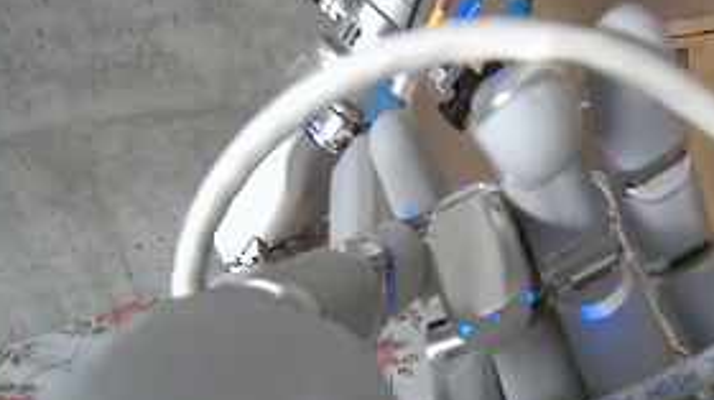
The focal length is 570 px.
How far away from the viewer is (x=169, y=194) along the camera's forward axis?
1003mm

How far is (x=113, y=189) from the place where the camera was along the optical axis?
982 mm

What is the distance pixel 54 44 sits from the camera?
0.876 meters

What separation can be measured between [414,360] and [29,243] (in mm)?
621

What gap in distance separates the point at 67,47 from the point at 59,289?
14.26 inches

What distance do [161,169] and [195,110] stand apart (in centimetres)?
10.4

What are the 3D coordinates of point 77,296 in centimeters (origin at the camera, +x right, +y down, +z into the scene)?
(-44.0, 15.7, 104.7)

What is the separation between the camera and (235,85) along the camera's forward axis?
0.949 m

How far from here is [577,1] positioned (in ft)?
1.601

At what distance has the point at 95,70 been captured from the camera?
900 mm

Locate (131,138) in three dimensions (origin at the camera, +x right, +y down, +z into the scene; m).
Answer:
(-0.313, -0.072, 0.952)

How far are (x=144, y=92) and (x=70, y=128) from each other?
0.108 meters

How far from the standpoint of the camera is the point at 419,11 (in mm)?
287

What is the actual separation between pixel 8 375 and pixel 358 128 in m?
0.753

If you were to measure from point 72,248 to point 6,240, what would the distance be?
79mm

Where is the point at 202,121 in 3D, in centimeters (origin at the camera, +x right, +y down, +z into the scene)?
(-21.8, -10.1, 96.2)

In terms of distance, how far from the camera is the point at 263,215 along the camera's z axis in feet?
1.001

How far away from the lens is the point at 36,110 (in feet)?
2.978
